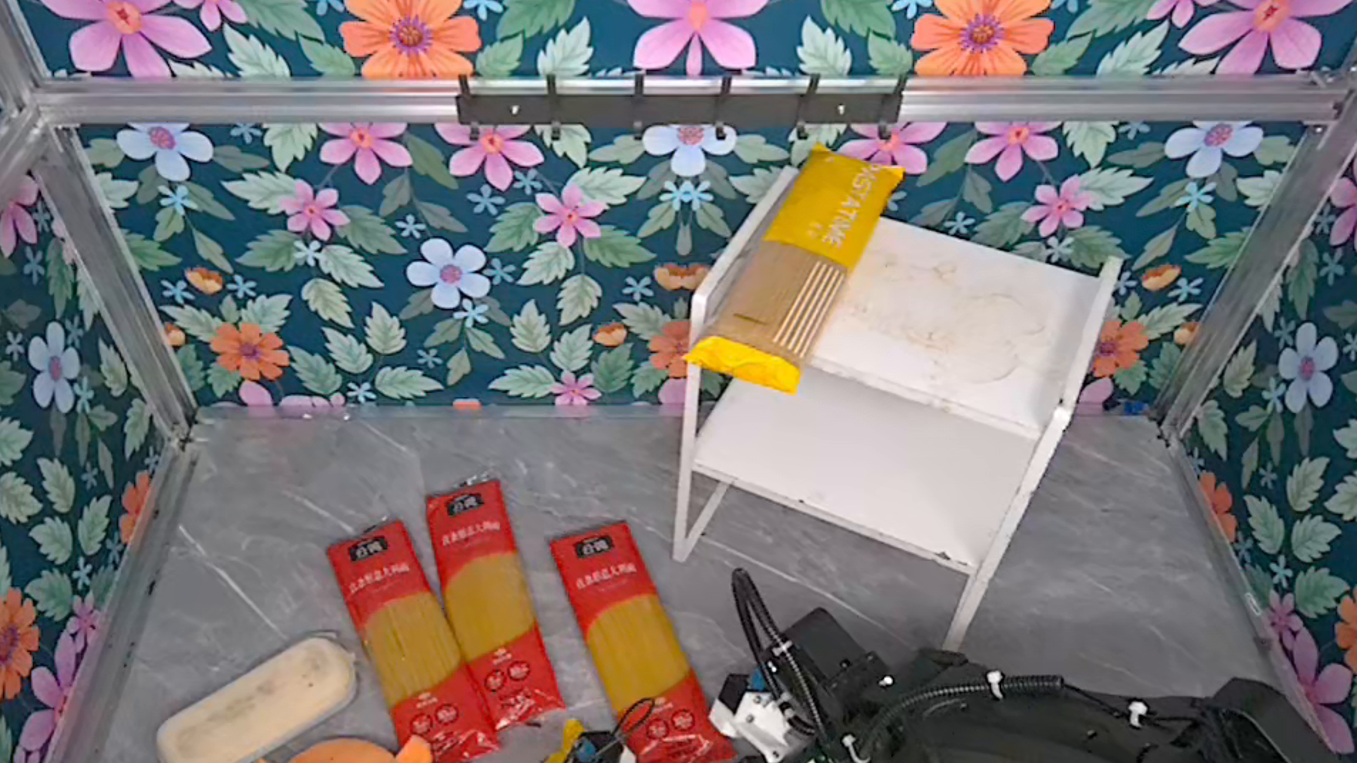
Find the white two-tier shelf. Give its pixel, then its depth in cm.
(941, 375), 80.0 cm
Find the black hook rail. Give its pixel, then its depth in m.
(726, 110), 0.942 m
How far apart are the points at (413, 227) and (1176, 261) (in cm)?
80.8
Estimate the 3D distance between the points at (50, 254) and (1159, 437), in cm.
123.3
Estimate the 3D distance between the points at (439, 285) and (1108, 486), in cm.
77.8
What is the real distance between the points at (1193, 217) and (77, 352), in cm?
115.7
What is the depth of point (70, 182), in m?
1.004
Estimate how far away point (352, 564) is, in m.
1.076
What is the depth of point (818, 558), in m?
1.100
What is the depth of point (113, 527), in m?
1.160
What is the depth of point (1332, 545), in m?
1.014
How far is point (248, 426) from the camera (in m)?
1.242
